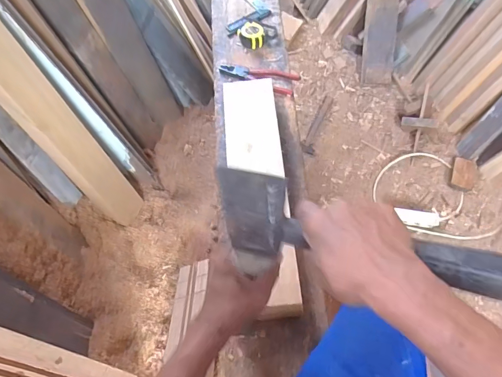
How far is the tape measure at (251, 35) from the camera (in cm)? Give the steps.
Edge pixels: (242, 26), (262, 46)
Physical span parallel to the image plane ~ 7.0 cm
Apparent span = sqrt((262 - 242)**2 + (46 - 26)**2) = 28 px
Focal length ~ 370 px
Depth = focal length * physical span / apparent span = 370 * 7.0 / 28 = 92.5 cm
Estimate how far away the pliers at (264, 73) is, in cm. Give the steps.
Edge pixels: (220, 64), (299, 80)
Physical span parallel to the image plane ~ 18.9 cm
Apparent span = sqrt((299 - 220)**2 + (80 - 64)**2) = 81 px
Depth = focal length * physical span / apparent span = 370 * 18.9 / 81 = 86.3 cm
